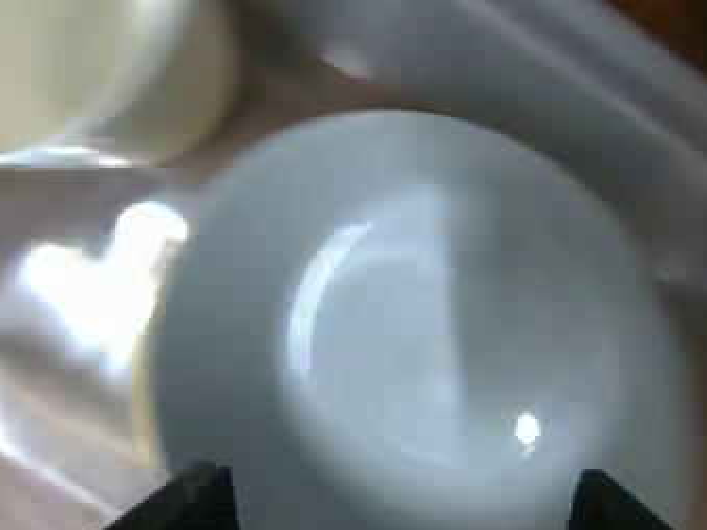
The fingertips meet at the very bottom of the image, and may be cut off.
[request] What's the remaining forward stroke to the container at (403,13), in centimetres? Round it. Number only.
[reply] 15
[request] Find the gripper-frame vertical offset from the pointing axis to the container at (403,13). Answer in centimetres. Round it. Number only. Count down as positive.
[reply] -6
